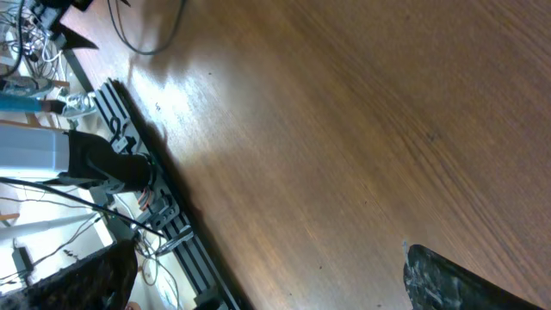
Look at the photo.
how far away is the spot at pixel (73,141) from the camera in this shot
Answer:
35.0 cm
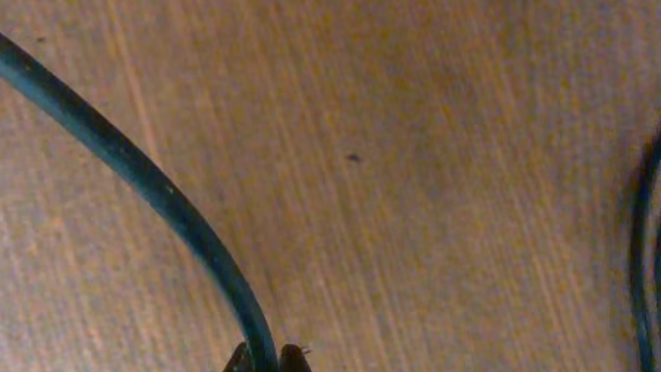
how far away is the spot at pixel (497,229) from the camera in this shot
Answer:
13.5 cm
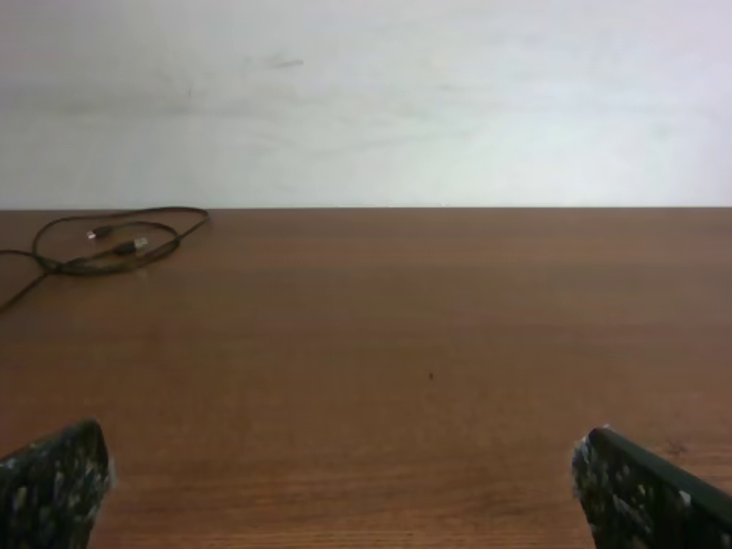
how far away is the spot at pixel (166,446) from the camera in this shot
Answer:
30.2 cm
